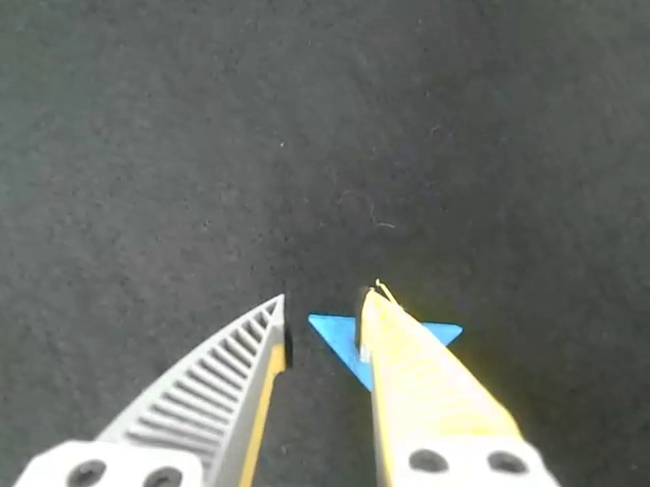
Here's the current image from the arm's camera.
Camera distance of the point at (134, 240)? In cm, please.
Around 14 cm.
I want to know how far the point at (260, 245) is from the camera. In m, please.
The depth is 0.14 m.
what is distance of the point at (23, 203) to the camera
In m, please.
Roughly 0.14 m from the viewpoint.
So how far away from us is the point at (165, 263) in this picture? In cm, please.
14 cm, roughly.
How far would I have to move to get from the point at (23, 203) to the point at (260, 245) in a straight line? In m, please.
Just about 0.07 m.
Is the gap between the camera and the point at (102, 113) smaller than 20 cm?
Yes
